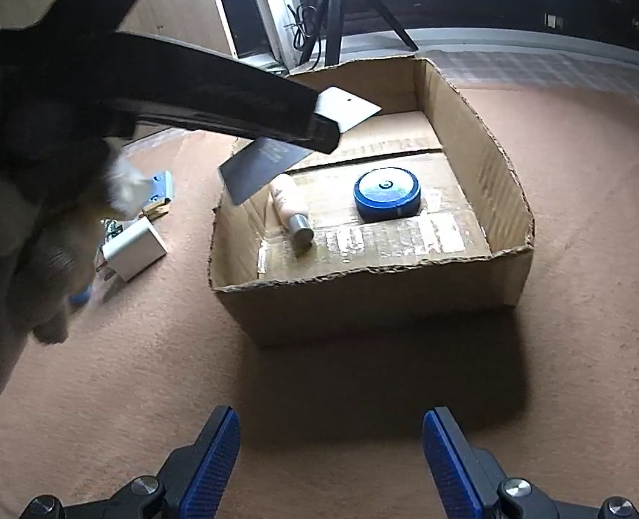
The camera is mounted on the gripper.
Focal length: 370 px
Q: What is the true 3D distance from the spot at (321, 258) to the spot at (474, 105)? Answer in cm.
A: 26.4 centimeters.
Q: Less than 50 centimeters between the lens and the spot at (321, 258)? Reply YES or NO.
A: YES.
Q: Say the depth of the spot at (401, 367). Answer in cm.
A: 19.3 centimeters.
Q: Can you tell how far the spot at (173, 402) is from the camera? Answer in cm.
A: 20.9 centimeters.
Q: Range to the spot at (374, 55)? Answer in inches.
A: 20.8 inches.
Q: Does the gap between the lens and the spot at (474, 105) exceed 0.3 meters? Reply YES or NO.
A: YES.
